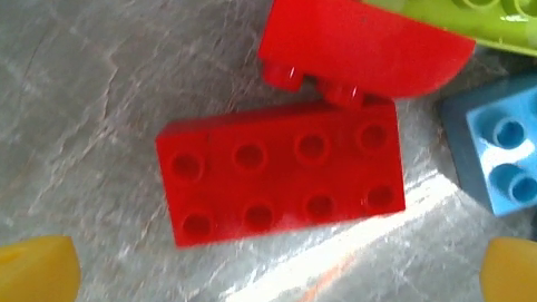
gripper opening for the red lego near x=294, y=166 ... 3.3 centimetres.
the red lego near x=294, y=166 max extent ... 6.2 centimetres.
